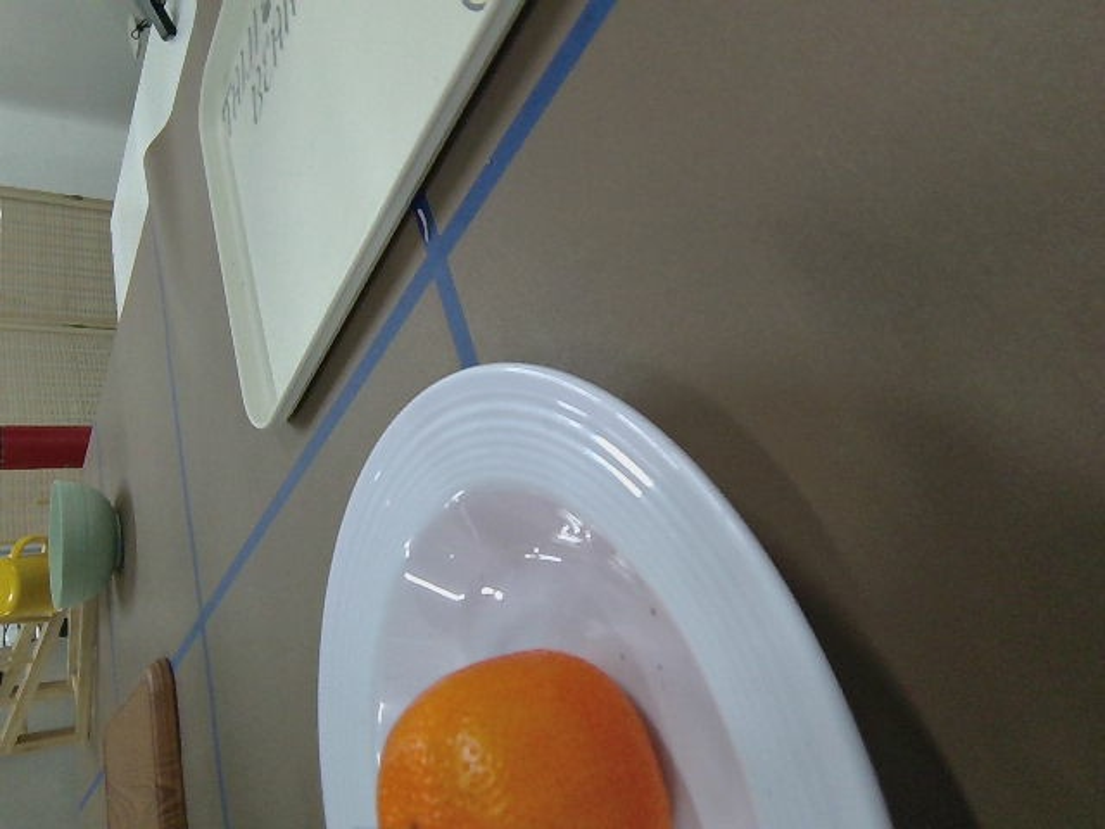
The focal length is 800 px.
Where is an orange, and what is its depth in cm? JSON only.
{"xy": [527, 745], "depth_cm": 16.9}
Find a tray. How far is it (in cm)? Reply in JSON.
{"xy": [330, 156], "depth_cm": 37.1}
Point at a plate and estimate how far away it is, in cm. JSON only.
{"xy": [520, 406], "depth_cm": 18.8}
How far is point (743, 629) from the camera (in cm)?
13.5
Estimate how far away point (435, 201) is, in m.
0.29
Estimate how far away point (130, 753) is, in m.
0.71
